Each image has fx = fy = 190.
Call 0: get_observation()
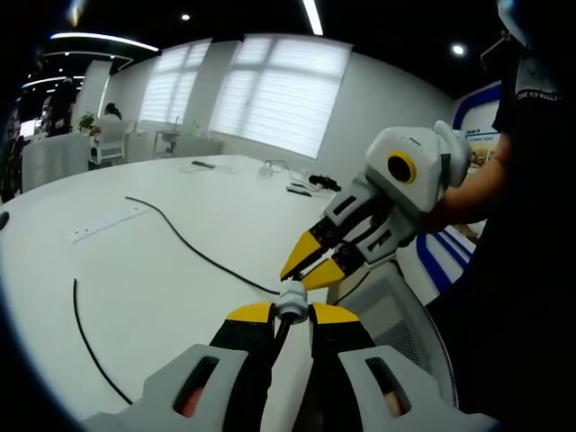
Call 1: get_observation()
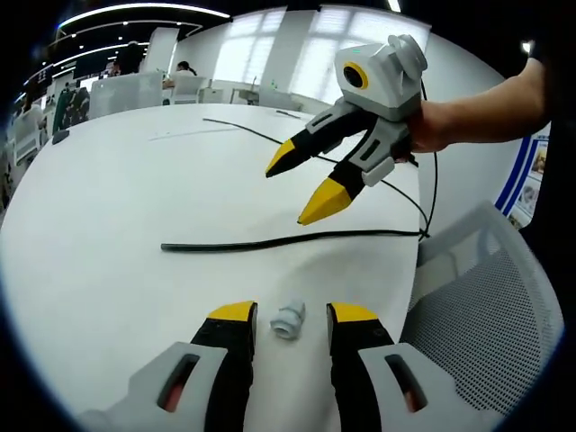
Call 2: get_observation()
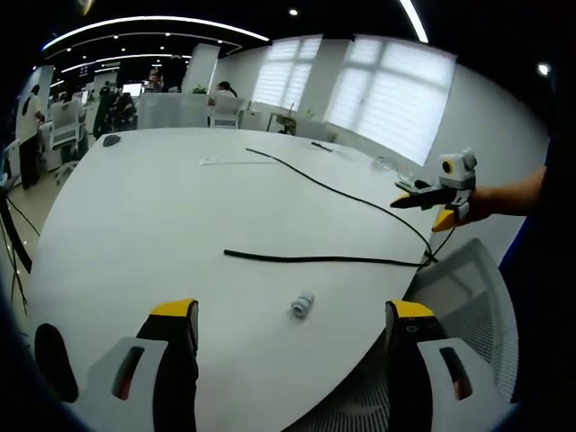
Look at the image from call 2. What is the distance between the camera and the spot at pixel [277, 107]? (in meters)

about 3.67 m

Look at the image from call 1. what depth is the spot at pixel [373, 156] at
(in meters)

about 0.14 m

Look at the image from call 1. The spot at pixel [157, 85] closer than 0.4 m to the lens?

no

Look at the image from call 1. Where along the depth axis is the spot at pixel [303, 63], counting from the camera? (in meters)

about 2.27 m

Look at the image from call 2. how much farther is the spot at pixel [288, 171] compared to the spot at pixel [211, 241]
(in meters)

about 0.37 m

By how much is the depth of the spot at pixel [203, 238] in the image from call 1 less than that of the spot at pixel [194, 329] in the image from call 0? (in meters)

0.06 m

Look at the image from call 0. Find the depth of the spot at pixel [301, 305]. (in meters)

about 0.10 m

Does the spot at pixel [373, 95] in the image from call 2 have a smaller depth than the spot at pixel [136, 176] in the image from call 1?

no

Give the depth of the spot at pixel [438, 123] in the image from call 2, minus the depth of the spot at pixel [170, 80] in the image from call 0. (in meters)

-0.92 m

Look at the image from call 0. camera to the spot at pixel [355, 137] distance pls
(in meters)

about 2.13 m

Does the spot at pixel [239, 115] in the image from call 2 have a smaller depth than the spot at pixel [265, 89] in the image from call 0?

no

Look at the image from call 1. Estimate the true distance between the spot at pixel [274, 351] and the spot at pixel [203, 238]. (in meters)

about 0.13 m

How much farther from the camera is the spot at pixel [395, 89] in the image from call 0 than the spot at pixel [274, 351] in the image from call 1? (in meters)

1.64 m

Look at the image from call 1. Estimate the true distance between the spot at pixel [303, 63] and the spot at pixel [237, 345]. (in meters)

about 3.34 m

